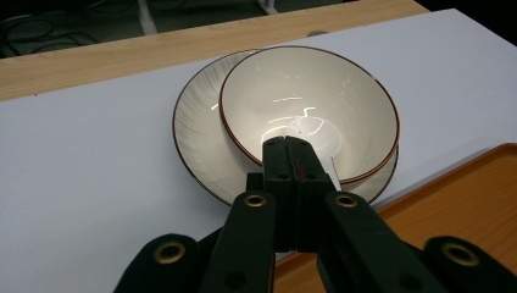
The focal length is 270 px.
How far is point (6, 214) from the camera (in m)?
0.180
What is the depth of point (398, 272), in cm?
5.0
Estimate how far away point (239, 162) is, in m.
0.163
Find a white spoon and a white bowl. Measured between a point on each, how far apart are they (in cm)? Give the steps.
White spoon: pixel (312, 130), depth ≈ 21.0 cm
White bowl: pixel (293, 82), depth ≈ 20.6 cm
Offset in the image plane ≈ 4.0 cm
Depth offset = 21.0 − 20.6 = 0.4 cm
Total distance = √(offset in the image plane² + depth offset²) = √(4.0² + 0.4²) = 4.0 cm
